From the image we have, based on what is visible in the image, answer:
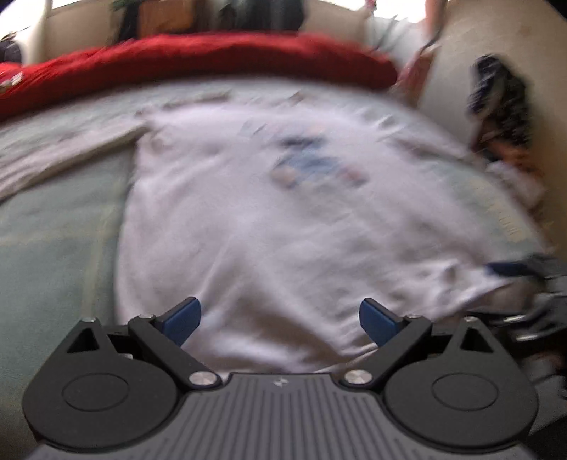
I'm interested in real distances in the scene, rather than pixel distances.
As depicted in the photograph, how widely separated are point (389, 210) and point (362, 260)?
0.093 metres

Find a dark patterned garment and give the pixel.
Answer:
(500, 99)

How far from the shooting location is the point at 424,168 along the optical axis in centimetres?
38.1

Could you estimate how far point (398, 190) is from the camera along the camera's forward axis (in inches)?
11.96

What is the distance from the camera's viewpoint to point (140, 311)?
5.68 inches

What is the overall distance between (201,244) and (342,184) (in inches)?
6.70

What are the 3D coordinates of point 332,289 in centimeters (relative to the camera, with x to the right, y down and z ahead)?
(3.7, 3.7, 18.4)

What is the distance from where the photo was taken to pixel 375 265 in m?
0.208

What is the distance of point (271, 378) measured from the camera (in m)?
0.061

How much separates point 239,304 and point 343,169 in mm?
220

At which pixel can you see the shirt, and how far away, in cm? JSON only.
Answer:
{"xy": [269, 219], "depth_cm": 22.8}

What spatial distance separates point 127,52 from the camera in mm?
514

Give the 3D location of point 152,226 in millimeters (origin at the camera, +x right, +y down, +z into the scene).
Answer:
(-104, -10, 197)

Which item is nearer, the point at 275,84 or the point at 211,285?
the point at 211,285

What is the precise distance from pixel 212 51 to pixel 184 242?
664mm

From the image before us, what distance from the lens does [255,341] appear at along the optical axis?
0.491 feet

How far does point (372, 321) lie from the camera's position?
11.8 cm

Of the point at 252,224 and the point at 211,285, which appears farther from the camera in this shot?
the point at 252,224

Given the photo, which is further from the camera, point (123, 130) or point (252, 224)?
point (123, 130)
